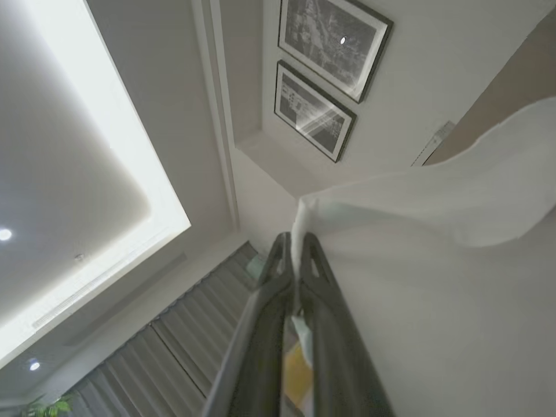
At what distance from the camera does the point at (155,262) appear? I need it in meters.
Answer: Around 3.166 m
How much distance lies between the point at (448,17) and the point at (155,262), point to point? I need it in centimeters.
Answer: Around 320.1 cm
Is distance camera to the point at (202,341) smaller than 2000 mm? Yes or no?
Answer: No
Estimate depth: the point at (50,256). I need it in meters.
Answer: Around 2.258 m
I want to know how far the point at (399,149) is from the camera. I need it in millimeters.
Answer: Around 1477 mm
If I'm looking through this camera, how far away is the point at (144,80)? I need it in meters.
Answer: Around 1.681 m
